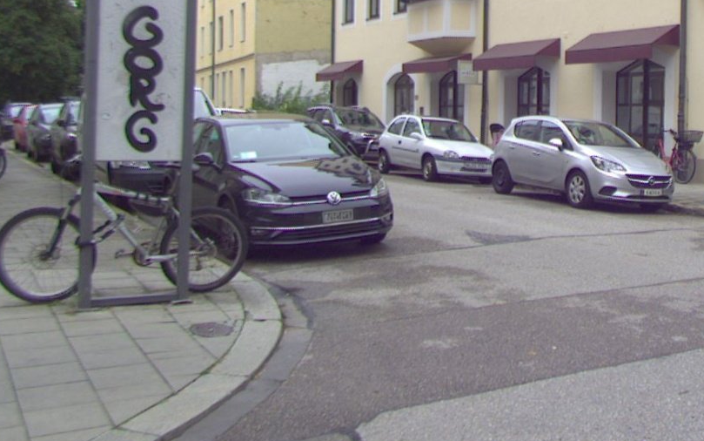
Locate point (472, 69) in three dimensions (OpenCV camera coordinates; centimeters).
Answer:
(343, -412, 2429)

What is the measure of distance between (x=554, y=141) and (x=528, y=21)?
922 centimetres

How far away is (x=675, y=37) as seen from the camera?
17034mm

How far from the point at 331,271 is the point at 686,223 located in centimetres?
575

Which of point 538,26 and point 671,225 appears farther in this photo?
point 538,26

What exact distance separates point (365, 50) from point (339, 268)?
956 inches

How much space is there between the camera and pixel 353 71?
108ft

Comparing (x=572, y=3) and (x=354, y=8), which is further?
(x=354, y=8)

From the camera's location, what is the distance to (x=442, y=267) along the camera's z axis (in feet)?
27.4

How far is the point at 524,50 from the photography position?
21380mm

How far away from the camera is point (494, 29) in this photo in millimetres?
23847

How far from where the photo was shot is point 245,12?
151 feet

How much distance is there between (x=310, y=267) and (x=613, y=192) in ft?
20.2

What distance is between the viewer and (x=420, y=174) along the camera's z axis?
1997 cm

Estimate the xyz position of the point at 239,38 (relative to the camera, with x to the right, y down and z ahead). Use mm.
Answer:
(-5909, -9395, 47780)

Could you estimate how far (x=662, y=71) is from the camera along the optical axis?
60.1ft

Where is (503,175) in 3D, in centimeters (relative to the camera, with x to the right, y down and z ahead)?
(281, -79, 1593)

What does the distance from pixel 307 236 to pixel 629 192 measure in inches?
241

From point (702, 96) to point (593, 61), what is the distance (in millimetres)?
3719

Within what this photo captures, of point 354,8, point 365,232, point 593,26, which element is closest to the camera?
point 365,232

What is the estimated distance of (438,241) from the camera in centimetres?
990

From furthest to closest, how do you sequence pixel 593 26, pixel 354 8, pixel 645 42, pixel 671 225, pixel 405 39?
pixel 354 8, pixel 405 39, pixel 593 26, pixel 645 42, pixel 671 225

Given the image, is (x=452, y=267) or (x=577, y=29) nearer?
(x=452, y=267)
